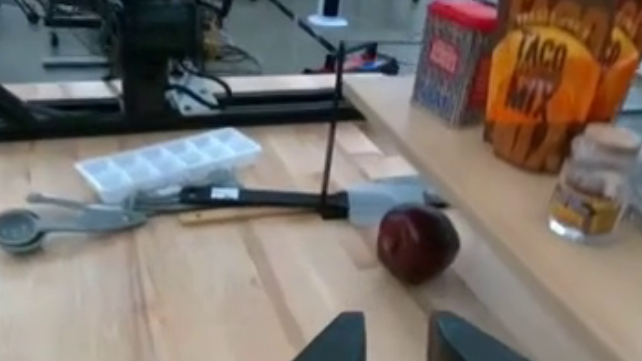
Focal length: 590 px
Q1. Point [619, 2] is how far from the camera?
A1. 357 mm.

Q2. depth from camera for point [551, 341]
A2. 463 mm.

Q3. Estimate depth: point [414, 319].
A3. 474 mm.

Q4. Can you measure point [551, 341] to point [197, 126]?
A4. 486 mm.

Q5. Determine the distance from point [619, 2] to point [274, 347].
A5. 324 mm.

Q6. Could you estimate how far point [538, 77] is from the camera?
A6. 377 mm.

